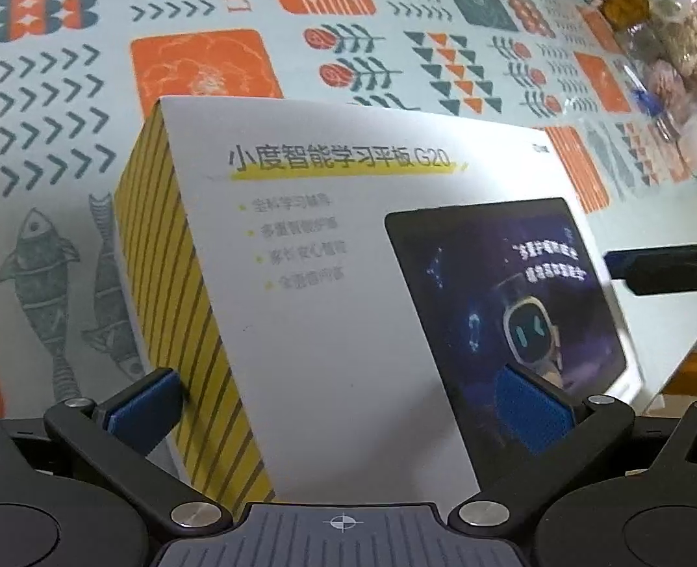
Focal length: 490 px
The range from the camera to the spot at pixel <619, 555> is 2 in.
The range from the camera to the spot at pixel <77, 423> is 3 in.
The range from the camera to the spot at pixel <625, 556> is 2 in.
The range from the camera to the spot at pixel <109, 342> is 9 in.
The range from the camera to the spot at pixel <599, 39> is 25 in.
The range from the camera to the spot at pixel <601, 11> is 27 in.
